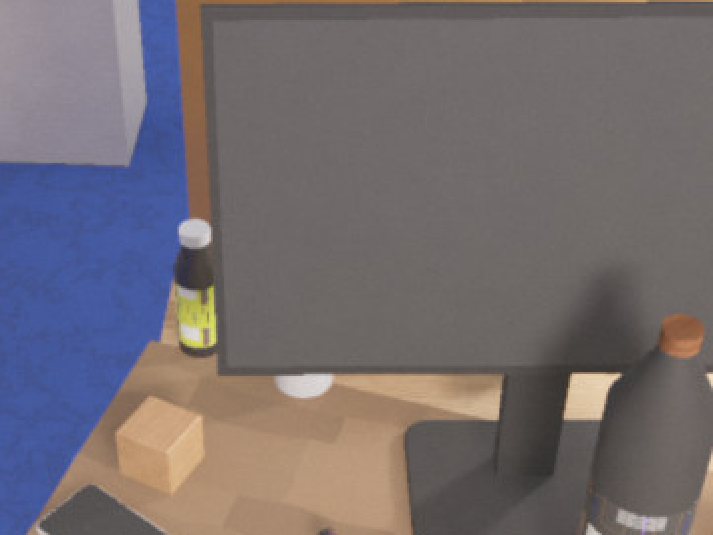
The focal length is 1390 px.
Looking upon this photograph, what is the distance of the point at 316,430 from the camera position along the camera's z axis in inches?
54.01

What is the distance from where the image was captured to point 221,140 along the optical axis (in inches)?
41.78

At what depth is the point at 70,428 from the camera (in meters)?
2.576

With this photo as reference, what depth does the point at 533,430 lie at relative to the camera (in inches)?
50.42

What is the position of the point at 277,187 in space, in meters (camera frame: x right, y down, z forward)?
(-0.062, -0.062, 1.090)

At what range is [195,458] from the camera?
1320 millimetres

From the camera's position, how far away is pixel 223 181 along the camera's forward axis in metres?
1.085

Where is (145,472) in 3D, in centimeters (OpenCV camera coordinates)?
(-19.9, 19.3, 129.4)

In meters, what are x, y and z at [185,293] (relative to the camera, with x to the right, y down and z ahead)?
(-0.173, 0.026, 1.399)

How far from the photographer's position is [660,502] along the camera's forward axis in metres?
1.080

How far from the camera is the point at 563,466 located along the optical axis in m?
1.330

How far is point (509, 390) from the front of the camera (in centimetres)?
124.8
